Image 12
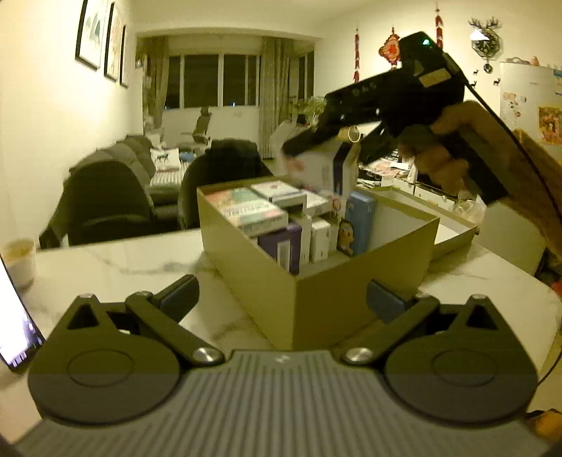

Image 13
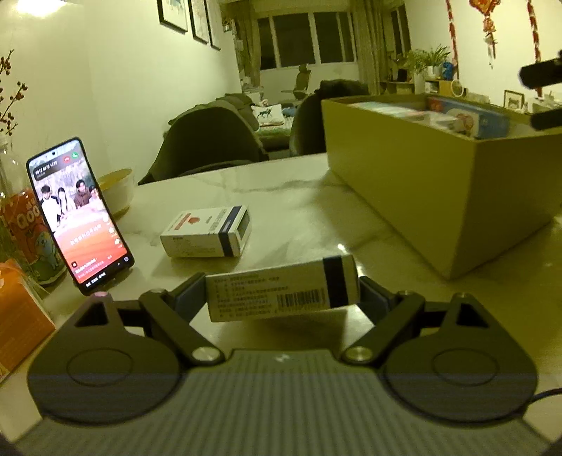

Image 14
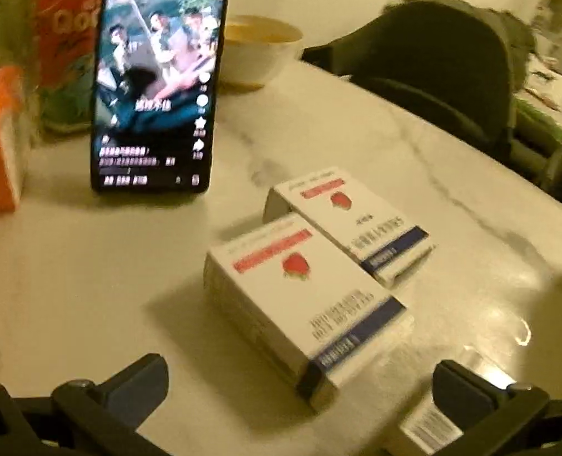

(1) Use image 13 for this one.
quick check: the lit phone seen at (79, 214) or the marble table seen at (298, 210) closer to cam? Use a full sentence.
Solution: In the depth comparison of the lit phone seen at (79, 214) and the marble table seen at (298, 210), the closer one is the lit phone.
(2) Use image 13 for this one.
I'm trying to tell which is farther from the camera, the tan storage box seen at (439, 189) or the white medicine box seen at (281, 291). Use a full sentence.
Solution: For the tan storage box seen at (439, 189) versus the white medicine box seen at (281, 291), the deeper object is the tan storage box.
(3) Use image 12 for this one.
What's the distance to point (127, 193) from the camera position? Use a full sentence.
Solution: The depth of point (127, 193) is 97 cm.
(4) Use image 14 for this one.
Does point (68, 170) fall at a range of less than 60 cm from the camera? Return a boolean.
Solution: true
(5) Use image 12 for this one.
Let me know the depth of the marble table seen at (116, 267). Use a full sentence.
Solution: As far as I can tell, the marble table seen at (116, 267) is 36 cm from the camera.
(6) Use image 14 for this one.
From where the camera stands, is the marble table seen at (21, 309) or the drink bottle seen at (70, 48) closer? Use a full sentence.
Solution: Of the marble table seen at (21, 309) and the drink bottle seen at (70, 48), the one in front from the camera's view is the marble table.
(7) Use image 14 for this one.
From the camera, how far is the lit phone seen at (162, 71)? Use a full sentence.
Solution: Looking through the camera, the lit phone seen at (162, 71) is about 22 cm away.
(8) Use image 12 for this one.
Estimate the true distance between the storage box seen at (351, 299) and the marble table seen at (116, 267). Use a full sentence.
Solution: The real-world distance between the storage box seen at (351, 299) and the marble table seen at (116, 267) is approximately 37 cm.
